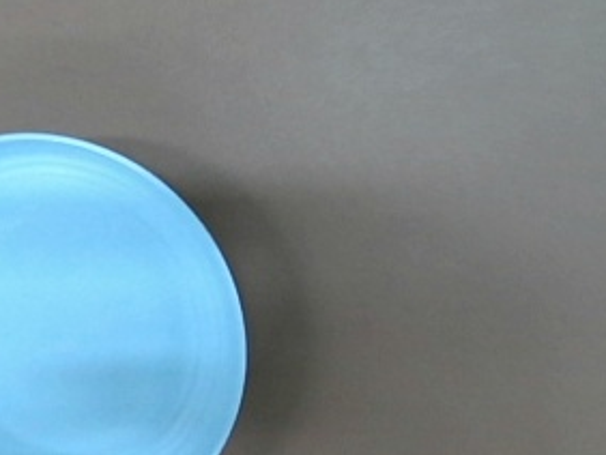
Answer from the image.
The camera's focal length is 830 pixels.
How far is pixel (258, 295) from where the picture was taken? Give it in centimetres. 40.5 centimetres.
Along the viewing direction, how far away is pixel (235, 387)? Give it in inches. 15.3 inches.
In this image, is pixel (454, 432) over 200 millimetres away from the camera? Yes.
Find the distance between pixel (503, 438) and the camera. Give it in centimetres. 40.9 centimetres.
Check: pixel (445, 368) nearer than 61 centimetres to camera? Yes.
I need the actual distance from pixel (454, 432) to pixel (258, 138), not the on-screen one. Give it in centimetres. 17.1 centimetres.
